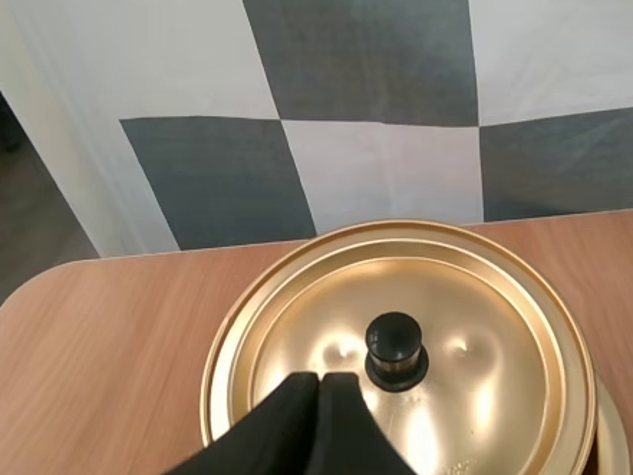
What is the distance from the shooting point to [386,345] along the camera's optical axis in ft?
0.73

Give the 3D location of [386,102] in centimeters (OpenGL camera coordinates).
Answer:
(5.2, 9.9, -41.0)

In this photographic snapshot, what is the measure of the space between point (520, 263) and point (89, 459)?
27.3cm

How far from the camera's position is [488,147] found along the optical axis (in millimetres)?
404

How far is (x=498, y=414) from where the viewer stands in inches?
8.75

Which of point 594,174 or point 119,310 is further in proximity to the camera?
point 119,310

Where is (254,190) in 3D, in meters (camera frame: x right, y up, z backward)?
(-0.054, 0.043, -0.519)

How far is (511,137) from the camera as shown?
0.40m

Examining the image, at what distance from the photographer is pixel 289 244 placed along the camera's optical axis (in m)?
0.46

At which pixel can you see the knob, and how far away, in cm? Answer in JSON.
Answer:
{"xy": [395, 347], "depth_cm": 22.1}

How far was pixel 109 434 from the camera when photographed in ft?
1.16

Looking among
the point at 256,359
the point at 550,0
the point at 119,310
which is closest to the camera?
the point at 256,359

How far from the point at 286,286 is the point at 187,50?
9.46 inches

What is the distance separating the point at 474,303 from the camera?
266 millimetres

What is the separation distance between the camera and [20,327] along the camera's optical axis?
0.46 m

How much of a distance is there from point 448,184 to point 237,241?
0.23 metres

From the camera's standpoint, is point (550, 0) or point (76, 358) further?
point (76, 358)

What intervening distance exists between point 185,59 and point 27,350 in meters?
0.25
